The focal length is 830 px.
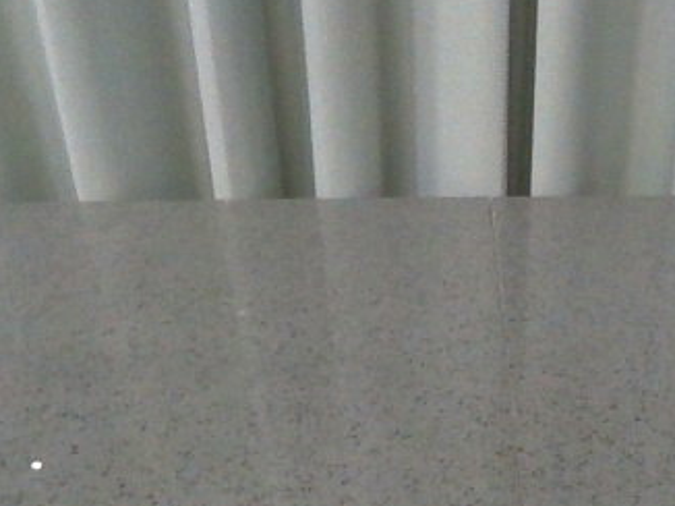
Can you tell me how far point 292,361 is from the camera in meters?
0.445

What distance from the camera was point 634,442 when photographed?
361mm

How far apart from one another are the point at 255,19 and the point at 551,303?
0.328 meters

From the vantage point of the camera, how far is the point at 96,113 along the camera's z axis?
2.229 ft

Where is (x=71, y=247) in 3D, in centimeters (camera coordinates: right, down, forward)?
(-18.5, -0.2, 60.4)

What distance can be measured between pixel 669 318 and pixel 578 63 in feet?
0.788

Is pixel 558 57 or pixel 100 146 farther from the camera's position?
pixel 100 146

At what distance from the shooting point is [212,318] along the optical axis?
495 millimetres

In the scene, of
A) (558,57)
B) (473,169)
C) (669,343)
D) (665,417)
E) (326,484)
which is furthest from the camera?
(473,169)

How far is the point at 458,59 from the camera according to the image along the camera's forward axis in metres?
0.637

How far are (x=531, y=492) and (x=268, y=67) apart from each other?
44.4cm

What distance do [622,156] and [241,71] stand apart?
309 millimetres

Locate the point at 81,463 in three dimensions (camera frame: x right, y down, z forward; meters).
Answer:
(-0.114, 0.095, 0.375)

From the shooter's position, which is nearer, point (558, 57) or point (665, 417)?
point (665, 417)

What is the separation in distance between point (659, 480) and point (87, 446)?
0.259 m

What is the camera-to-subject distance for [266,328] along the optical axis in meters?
0.481

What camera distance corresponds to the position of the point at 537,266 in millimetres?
538

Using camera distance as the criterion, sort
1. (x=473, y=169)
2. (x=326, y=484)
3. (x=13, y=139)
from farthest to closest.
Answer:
1. (x=13, y=139)
2. (x=473, y=169)
3. (x=326, y=484)

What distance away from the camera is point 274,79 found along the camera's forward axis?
2.247ft

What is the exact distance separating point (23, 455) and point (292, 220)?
0.964ft

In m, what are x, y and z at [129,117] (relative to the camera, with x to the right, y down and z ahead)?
(-0.164, -0.106, 0.694)

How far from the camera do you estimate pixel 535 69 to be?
0.633 meters

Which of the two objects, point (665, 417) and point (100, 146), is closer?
point (665, 417)
